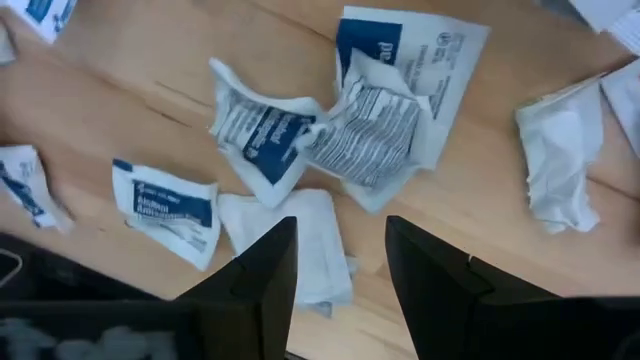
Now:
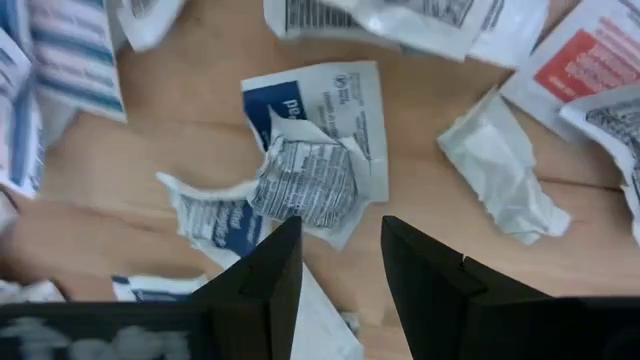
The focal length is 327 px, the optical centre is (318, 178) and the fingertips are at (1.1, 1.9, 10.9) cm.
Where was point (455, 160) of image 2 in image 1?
[524, 136]
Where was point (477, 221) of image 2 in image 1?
[512, 201]
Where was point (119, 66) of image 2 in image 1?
out of view
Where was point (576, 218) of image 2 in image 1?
[603, 221]
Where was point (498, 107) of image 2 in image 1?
[591, 96]
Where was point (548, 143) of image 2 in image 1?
[616, 145]
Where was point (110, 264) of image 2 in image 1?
[113, 146]
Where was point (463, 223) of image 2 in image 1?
[498, 201]
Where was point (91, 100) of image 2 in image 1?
out of view
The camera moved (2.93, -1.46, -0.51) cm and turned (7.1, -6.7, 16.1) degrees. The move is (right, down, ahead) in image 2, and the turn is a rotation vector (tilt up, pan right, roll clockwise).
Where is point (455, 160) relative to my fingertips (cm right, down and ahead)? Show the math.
In image 1: (524, 136)
Lens distortion: small
Without the rotation = (524, 136) rotated by (-7.1, 6.7, -16.1) degrees = (561, 110)
Parallax in x = 561 - 455 = 106 px
Pixels from centre = 561 - 318 = 243 px
Depth = (focal length * move right - pixels from centre * move ahead) / parallax = (327 * 2.93 - 243 * (-0.51)) / 106 = (958.11 - (-123.93)) / 106 = 1082.04 / 106 = 10.2 cm
Right of the camera = (x - centre x) * depth / focal length = (455 - 318) * 10.2 / 327 = 4.3 cm
Down from the camera = (y - centre y) * depth / focal length = (160 - 178) * 10.2 / 327 = -0.6 cm
Offset = (right, down, depth) - fingertips = (4.3, -0.6, 10.2) - (1.1, 1.9, 10.9) = (3.2, -2.5, -0.7) cm
Would closing now pinch that exact spot? no
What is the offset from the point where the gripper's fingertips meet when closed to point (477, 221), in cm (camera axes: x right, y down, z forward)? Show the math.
In image 1: (512, 201)
Lens distortion: small
Without the rotation = (512, 201) rotated by (-7.1, 6.7, -16.1) degrees = (573, 180)
Parallax in x = 573 - 477 = 96 px
Pixels from centre = 573 - 318 = 255 px
Depth = (focal length * move right - pixels from centre * move ahead) / parallax = (327 * 2.93 - 255 * (-0.51)) / 96 = (958.11 - (-130.05)) / 96 = 1088.16 / 96 = 11.3 cm
Right of the camera = (x - centre x) * depth / focal length = (477 - 318) * 11.3 / 327 = 5.5 cm
Down from the camera = (y - centre y) * depth / focal length = (221 - 178) * 11.3 / 327 = 1.5 cm
Offset = (right, down, depth) - fingertips = (5.5, 1.5, 11.3) - (1.1, 1.9, 10.9) = (4.4, -0.4, 0.4) cm
Would closing now pinch that exact spot? maybe
